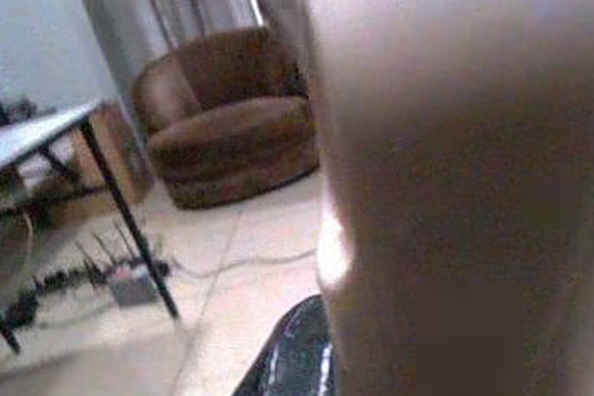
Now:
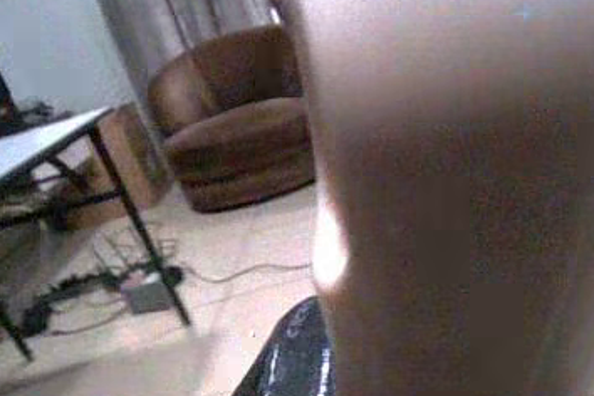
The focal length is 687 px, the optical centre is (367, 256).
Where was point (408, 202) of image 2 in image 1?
on the gripper
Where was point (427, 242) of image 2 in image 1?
on the gripper
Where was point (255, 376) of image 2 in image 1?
on the gripper
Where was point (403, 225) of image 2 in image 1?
on the gripper
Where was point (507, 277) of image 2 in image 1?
on the gripper
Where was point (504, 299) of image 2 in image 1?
on the gripper
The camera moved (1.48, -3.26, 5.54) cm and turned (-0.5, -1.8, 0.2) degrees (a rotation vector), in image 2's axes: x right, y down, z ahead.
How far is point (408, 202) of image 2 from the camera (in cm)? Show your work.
In image 1: it moves with the camera, so can't triangulate
Depth ≈ 4.9 cm
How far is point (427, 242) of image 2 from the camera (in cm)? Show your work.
In image 1: it moves with the camera, so can't triangulate
Depth ≈ 5.0 cm
